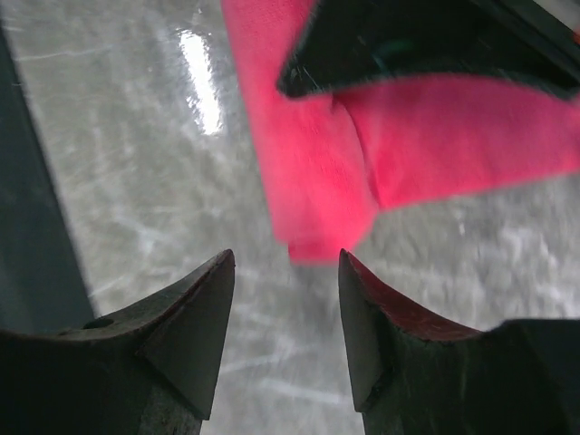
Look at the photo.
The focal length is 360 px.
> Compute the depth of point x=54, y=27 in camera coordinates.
210 mm
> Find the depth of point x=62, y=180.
229 mm
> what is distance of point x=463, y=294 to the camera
239 mm
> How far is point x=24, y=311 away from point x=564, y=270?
369 mm
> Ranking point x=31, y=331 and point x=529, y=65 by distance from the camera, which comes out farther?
point x=31, y=331
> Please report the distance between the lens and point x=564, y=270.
234 mm
